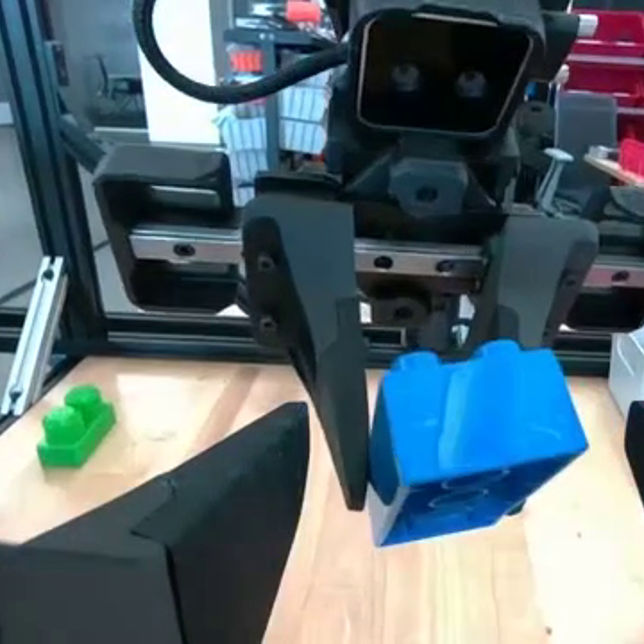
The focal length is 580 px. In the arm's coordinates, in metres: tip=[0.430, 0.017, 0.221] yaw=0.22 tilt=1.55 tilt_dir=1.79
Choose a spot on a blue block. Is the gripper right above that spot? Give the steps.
Blue block: pixel (474, 435)
Spot straight below the gripper: (467, 424)
Error right in the picture ≈ 0.000 m
Error up in the picture ≈ -0.014 m
Picture right, in the arm's axes = (cos(yaw), sin(yaw)) = (cos(0.22), sin(0.22)) = (0.976, 0.218)
Picture up, in the arm's axes = (-sin(yaw), cos(yaw)) = (-0.218, 0.976)
Move = error right × picture right + error up × picture up = 0.000 × (0.976, 0.218) + (-0.014) × (-0.218, 0.976) = (0.003, -0.014) m
Target = tip + move = (0.430, 0.017) + (0.003, -0.014) = (0.433, 0.003) m
Distance to move = √(0.003² + (-0.014)²) = 0.014 m
Lined up (within 0.02 m)? 0.014 < 0.02, so yes
